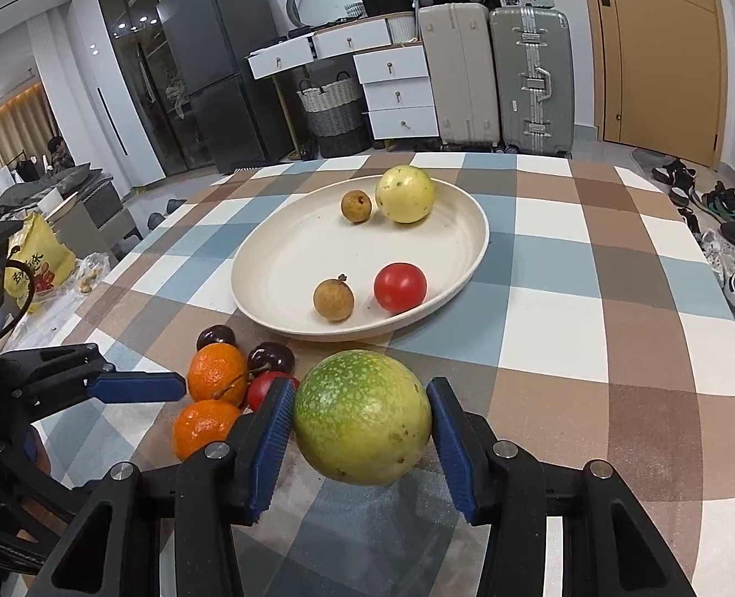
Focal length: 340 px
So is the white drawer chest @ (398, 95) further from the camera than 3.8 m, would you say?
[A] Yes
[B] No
B
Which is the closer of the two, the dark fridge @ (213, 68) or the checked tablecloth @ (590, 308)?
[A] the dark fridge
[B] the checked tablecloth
B
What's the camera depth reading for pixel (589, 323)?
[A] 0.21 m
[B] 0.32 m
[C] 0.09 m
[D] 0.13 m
A
